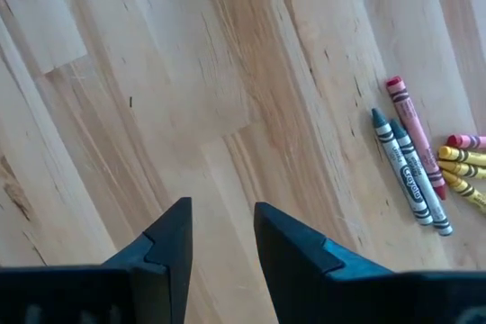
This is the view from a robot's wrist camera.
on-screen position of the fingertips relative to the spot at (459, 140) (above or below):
Below.
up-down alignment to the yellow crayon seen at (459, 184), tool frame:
28 mm down.
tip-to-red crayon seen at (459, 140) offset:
160 mm to the right / 1 mm up / 90 mm forward.
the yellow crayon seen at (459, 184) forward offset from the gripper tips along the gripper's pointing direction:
84 mm.
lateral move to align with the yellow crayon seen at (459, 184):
164 mm to the right.
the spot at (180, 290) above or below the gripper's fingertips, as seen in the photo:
Below.
